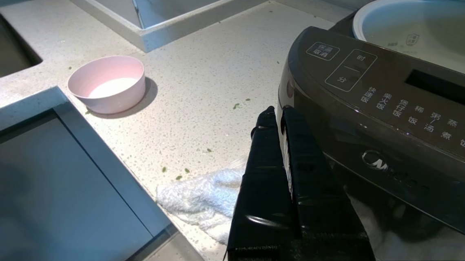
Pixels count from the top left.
Query: Give the position of the rice cooker in the camera frame (x right, y down, z forward), in m.
Result: (0.091, -0.032, 0.171)
